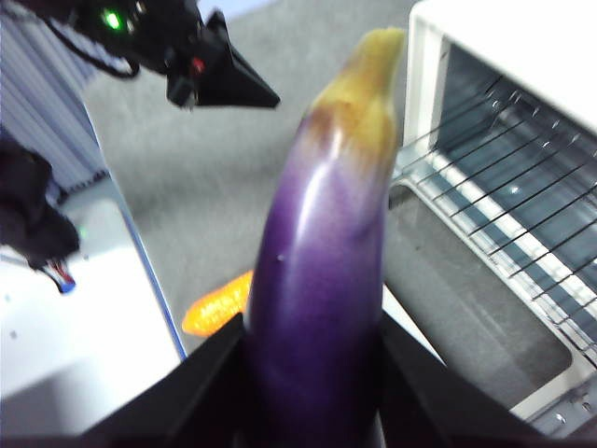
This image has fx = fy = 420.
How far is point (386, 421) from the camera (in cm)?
9.5
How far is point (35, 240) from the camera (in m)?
0.448
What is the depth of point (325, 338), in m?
0.085
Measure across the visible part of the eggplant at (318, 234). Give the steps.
Physical size ~ 2.7 cm
Endpoints: (264, 230), (382, 240)
Apparent size = sqrt((382 - 264)**2 + (240 - 230)**2) = 118 px
